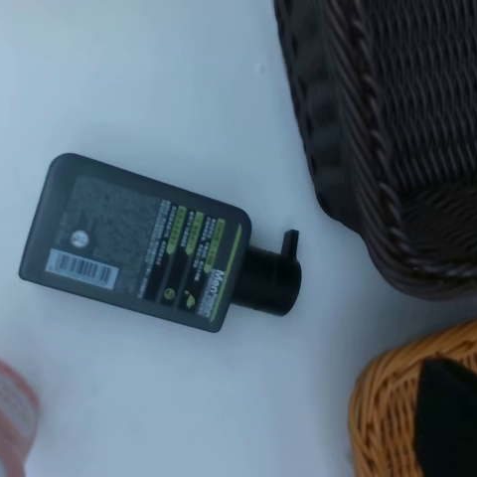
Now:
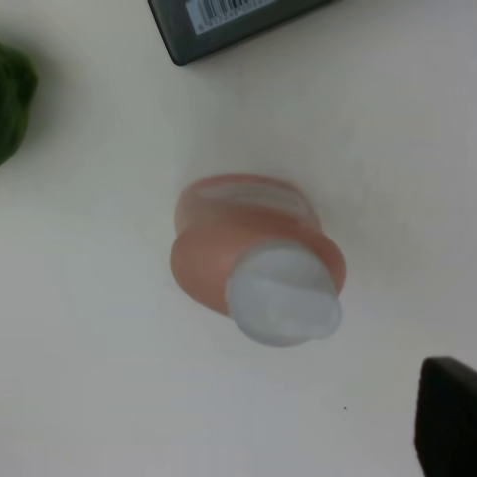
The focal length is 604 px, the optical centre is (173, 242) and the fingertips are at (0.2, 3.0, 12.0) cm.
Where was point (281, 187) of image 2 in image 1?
[28, 398]
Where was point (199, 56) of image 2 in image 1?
[37, 282]
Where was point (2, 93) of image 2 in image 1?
out of view
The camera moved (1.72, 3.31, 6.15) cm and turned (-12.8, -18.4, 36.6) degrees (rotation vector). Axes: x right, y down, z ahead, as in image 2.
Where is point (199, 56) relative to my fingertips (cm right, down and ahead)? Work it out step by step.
Match in image 1: (37, 282)
Lens distortion: small
Without the rotation = (37, 282) rotated by (12.8, 18.4, -36.6) degrees = (229, 167)
Shift in y = 167 - 56 = 111 px
Pixels from centre = 167 - 242 = -75 px
Depth = (focal length · move down - pixels from centre · move ahead) / shift = (604 · 3.31 - (-75) · 6.15) / 111 = (1999.24 - (-461.25)) / 111 = 2460.49 / 111 = 22.2 cm
Right of the camera = (x - centre x) · depth / focal length = (199 - 173) · 22.2 / 604 = 1.0 cm
Down from the camera = (y - centre y) · depth / focal length = (56 - 242) · 22.2 / 604 = -6.8 cm
From the fingertips = (right, down, depth) - fingertips = (1.0, -6.8, 22.2) - (0.2, 3.0, 12.0) = (0.8, -9.8, 10.2) cm
Would the fingertips close on that exact spot? no
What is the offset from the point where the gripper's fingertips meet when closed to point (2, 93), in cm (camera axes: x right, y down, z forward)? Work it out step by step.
Match in image 1: out of view, so can't triangulate
Depth ≈ 20.0 cm
Right of the camera = (x - centre x) · depth / focal length = (2 - 173) · 20.0 / 604 = -5.7 cm
Down from the camera = (y - centre y) · depth / focal length = (93 - 242) · 20.0 / 604 = -4.9 cm
From the fingertips = (right, down, depth) - fingertips = (-5.7, -4.9, 20.0) - (0.2, 3.0, 12.0) = (-5.9, -7.9, 8.0) cm
Would the fingertips close on that exact spot? no
